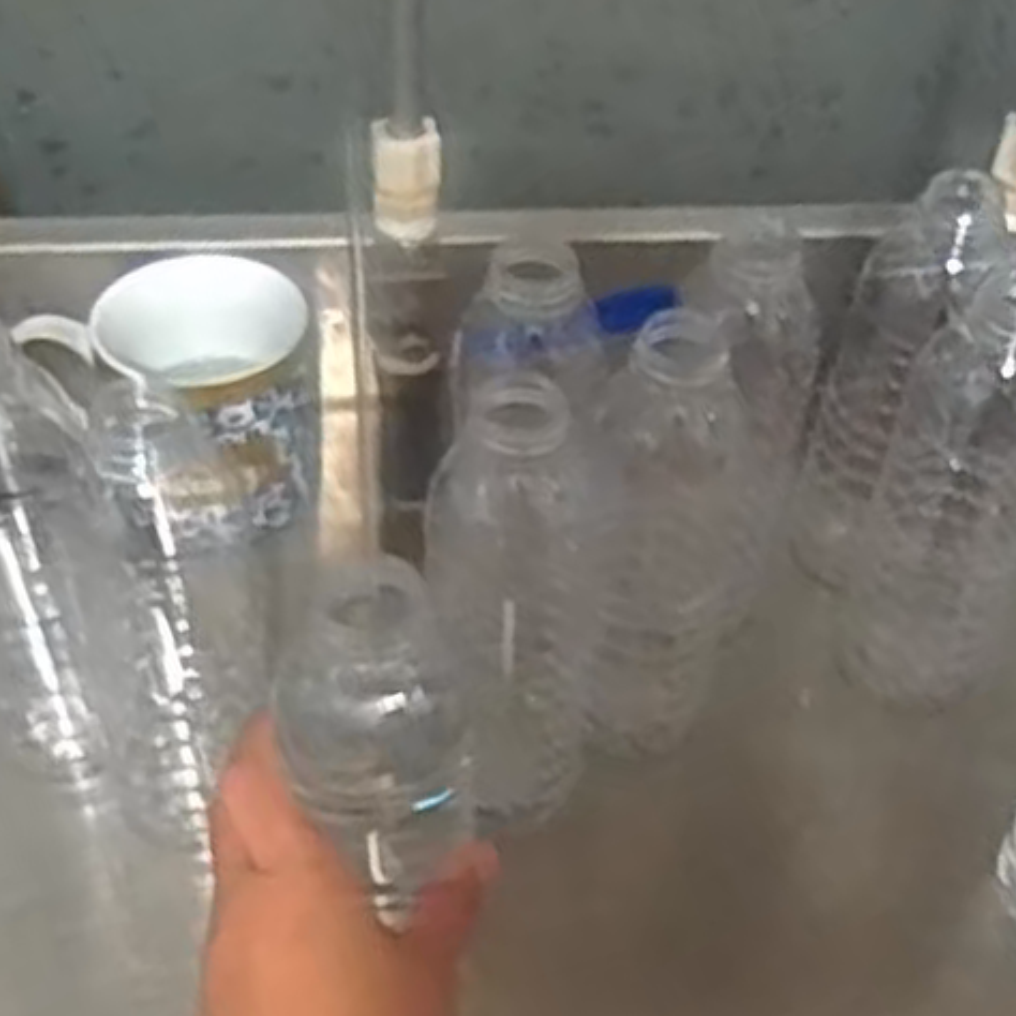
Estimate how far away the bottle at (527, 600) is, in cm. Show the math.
Endpoints: (515, 372), (515, 825)
Actual size: about 16.1 cm
Apparent size = 825 - 372 = 453 px
Focal length: about 1530 px
Distance = focal length * actual size / apparent size = 1530 * 16.1 / 453 = 54.4 cm
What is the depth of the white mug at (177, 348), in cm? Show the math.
Endpoints: (34, 316), (297, 520)
Actual size: about 14.5 cm
Apparent size = sqrt((297 - 34)^2 + (520 - 316)^2) = 333 px
Distance = focal length * actual size / apparent size = 1530 * 14.5 / 333 = 66.6 cm
